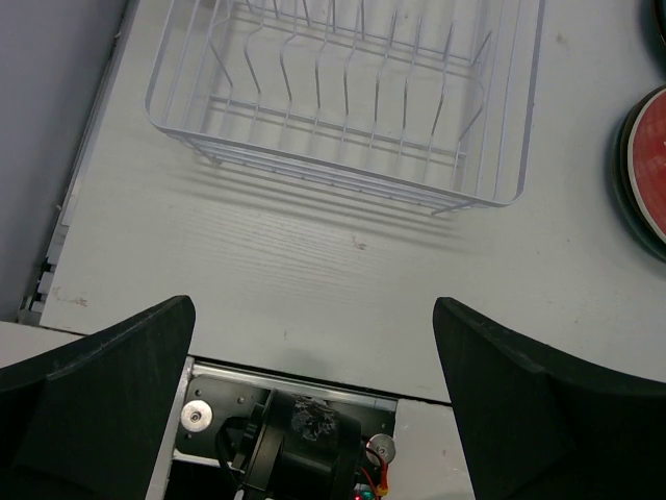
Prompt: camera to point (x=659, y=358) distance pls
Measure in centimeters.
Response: ~43.3 cm

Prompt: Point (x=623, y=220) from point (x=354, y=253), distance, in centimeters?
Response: ~30.9 cm

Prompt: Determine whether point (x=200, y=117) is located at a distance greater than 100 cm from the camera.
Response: no

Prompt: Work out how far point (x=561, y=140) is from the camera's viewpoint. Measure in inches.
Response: ~18.0 in

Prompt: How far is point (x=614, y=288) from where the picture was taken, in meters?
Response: ~0.439 m

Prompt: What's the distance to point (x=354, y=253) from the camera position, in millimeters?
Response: ~416 mm

